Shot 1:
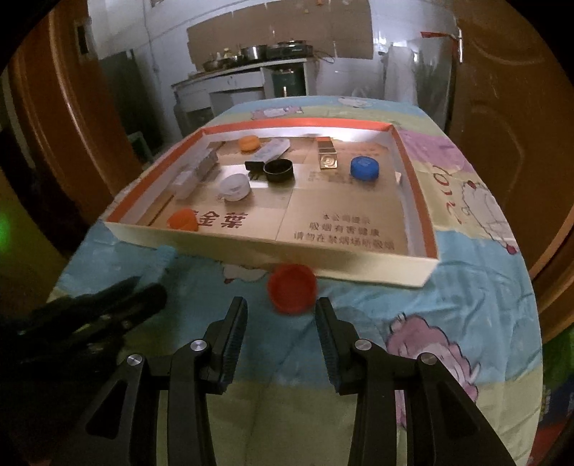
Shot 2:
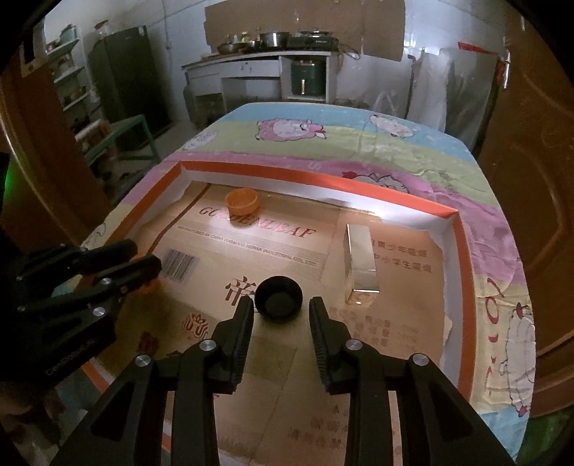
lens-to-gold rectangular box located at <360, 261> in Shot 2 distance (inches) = 5.6
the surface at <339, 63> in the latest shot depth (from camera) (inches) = 49.0
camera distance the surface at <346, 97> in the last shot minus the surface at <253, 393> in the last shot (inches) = 54.9
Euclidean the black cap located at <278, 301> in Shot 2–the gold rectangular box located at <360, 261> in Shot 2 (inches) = 2.4
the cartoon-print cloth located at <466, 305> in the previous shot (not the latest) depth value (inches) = 4.4
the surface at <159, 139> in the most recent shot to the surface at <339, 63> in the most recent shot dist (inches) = 79.0
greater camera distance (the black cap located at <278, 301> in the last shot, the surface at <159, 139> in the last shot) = surface at <159, 139> in the last shot
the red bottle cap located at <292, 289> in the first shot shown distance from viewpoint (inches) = 5.4
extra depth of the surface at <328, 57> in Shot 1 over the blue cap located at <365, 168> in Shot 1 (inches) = 45.7
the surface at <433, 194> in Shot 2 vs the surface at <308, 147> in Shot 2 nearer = surface at <433, 194> in Shot 2
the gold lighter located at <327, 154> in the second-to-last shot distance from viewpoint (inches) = 8.3
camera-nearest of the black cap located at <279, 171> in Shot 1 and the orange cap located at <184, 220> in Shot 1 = orange cap
